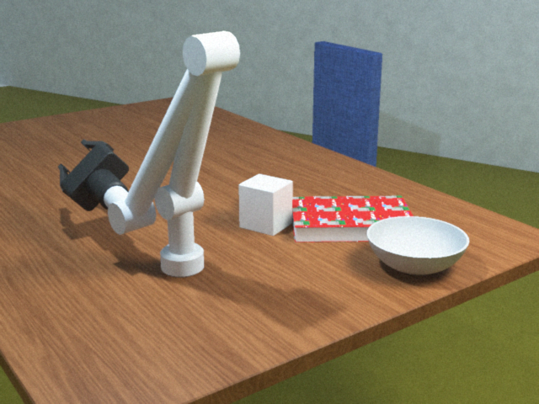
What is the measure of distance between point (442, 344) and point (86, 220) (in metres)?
1.163

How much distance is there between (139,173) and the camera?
1099 mm

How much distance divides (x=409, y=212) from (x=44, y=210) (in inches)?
27.75

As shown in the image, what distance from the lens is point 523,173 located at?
11.310 feet

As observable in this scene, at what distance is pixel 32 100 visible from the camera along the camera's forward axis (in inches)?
189.80

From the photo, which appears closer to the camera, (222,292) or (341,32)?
(222,292)

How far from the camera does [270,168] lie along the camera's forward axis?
5.395 ft

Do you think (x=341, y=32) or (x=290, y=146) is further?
(x=341, y=32)

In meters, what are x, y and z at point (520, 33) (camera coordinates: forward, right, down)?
(3.305, 1.156, -0.777)

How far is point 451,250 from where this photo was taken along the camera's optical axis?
3.915 feet

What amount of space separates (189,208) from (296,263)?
0.208 m

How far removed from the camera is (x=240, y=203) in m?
1.313

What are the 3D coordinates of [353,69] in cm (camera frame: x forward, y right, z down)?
(253.5, 29.6, -46.8)

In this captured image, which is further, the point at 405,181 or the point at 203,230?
the point at 405,181

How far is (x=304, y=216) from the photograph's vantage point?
4.283 feet

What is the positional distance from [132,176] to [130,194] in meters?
0.484

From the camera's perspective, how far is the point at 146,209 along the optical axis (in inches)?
44.65
